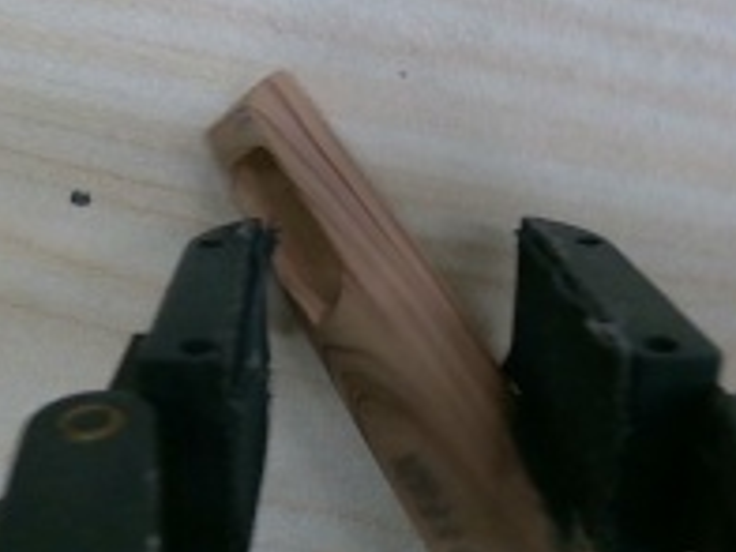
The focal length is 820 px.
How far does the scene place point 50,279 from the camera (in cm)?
11.9

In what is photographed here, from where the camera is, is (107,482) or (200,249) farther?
(200,249)

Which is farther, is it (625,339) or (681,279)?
(681,279)

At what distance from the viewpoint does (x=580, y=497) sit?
0.272ft

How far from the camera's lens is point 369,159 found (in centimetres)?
11.6

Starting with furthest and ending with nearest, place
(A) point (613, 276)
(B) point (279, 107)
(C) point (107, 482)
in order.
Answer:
(B) point (279, 107) > (A) point (613, 276) > (C) point (107, 482)

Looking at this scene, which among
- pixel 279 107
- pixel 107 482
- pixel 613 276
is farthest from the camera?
pixel 279 107

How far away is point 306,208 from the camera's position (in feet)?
0.310

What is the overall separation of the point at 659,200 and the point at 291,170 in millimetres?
56

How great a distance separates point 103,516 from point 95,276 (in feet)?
0.223

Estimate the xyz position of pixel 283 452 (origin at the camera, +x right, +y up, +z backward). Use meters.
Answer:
(-0.013, -0.026, -0.124)

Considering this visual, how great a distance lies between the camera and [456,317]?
0.095 m

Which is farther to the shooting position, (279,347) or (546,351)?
(279,347)

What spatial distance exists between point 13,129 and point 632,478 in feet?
0.307

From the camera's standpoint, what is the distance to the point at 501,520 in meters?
0.089

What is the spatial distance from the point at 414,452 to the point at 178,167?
54 mm

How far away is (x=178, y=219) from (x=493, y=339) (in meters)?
0.048

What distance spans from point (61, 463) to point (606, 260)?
56 mm

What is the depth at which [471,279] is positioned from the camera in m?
0.120

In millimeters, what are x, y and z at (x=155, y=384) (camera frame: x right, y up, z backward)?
(-18, -9, -69)

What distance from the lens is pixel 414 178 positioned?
0.117 m

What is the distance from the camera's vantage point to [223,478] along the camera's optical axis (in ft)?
0.234

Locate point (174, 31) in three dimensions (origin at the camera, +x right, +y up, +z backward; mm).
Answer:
(-27, 35, -112)
